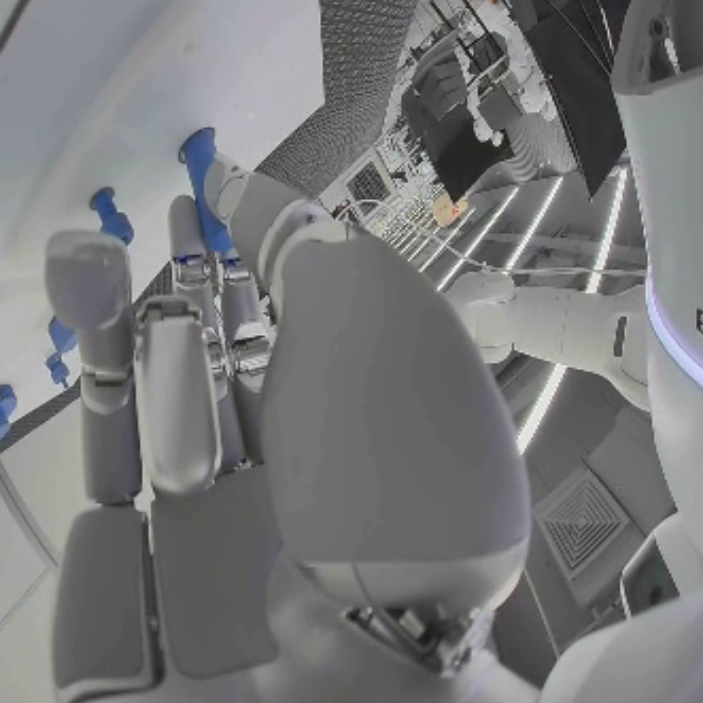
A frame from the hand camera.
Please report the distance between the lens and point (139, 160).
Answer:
about 8.3 cm
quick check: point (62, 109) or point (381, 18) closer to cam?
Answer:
point (62, 109)
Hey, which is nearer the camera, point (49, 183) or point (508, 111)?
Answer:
point (49, 183)
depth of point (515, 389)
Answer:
about 340.3 cm
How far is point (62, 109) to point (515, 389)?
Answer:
about 402.2 cm
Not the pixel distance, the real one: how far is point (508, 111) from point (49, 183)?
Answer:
about 276.1 cm
